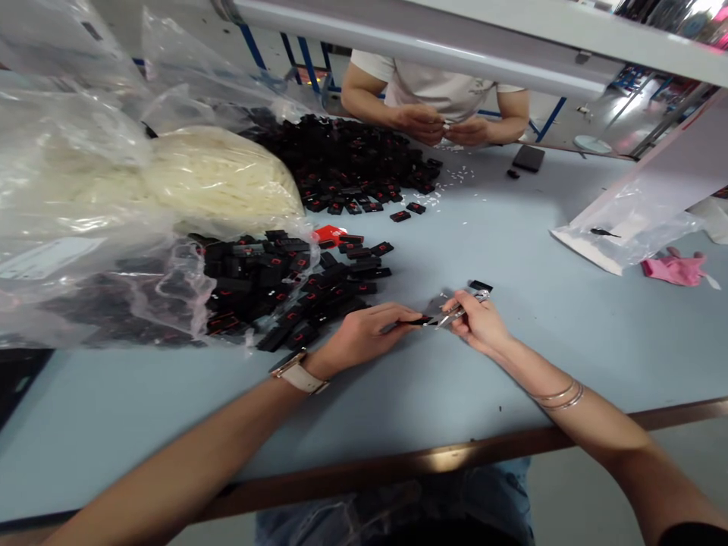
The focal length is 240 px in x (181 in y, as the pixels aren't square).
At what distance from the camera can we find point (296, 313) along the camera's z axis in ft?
1.250

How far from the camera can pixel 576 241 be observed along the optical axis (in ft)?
1.292

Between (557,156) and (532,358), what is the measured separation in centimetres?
83.5

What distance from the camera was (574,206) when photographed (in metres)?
0.478

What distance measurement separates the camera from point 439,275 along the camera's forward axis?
1.320 feet

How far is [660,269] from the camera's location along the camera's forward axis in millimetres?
329

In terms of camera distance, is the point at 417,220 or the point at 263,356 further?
the point at 417,220

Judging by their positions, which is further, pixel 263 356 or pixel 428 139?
pixel 428 139

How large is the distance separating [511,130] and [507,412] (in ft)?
2.915

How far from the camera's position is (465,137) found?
0.530m

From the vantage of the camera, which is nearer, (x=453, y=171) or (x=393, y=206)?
(x=393, y=206)

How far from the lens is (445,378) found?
0.305 meters

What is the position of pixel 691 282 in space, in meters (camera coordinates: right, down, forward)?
(0.689, 0.029, 0.304)

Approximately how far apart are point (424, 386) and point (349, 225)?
1.226ft

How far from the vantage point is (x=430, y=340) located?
13.16 inches

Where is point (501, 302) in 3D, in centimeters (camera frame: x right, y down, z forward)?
(22.1, 6.7, 35.5)

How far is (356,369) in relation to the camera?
327mm

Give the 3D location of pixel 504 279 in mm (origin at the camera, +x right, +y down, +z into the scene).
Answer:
(242, 16, 379)

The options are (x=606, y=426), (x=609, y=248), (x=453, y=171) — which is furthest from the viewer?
(x=453, y=171)

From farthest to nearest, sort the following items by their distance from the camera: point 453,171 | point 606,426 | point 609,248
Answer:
point 453,171, point 609,248, point 606,426

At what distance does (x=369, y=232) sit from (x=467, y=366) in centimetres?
33.9

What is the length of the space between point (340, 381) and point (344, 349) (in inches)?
2.75

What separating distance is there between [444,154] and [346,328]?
0.634m
